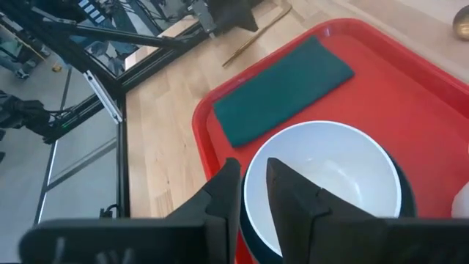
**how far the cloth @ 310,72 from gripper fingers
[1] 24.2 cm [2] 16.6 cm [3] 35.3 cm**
[3] 35.3 cm

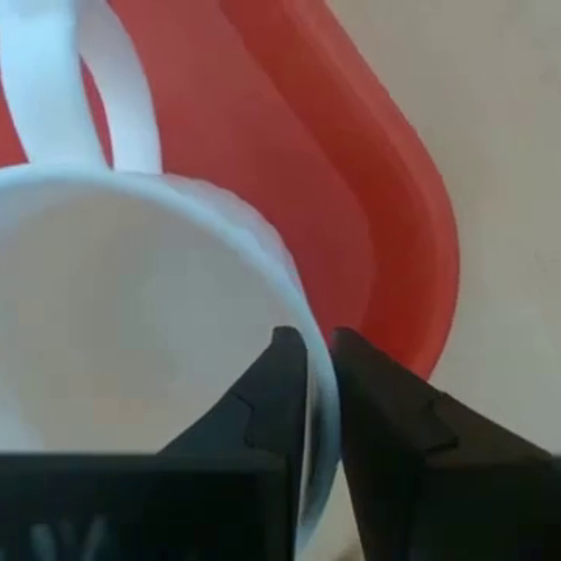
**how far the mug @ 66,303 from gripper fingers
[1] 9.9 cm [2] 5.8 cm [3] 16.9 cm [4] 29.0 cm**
[2] 5.8 cm

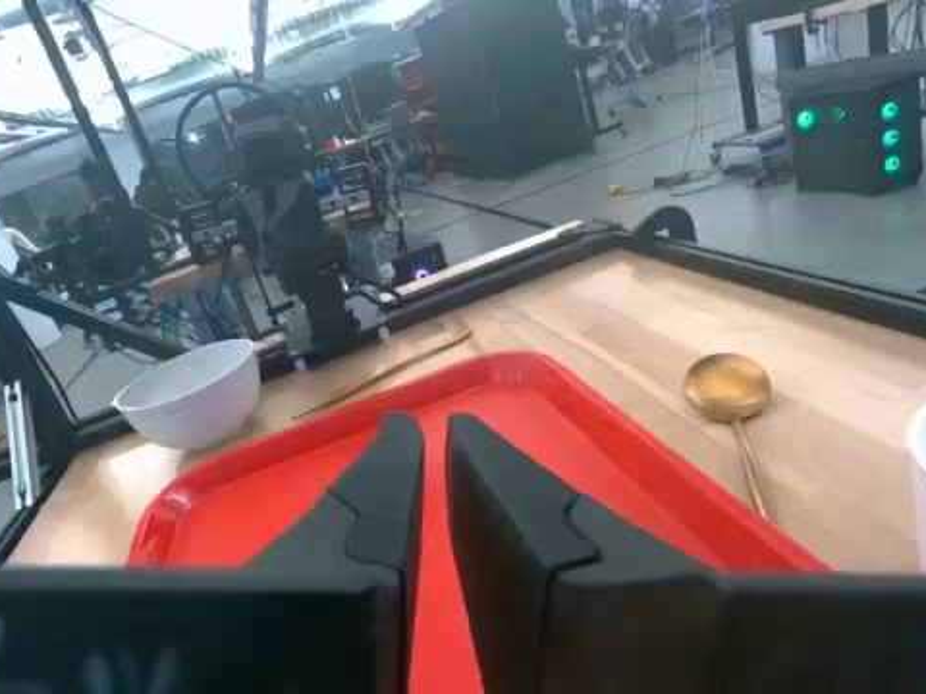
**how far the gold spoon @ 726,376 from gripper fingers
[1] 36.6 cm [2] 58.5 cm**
[1] 36.6 cm

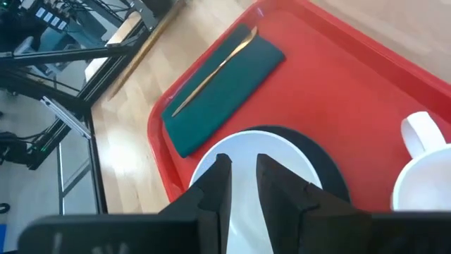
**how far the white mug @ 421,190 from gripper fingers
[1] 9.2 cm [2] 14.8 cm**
[2] 14.8 cm

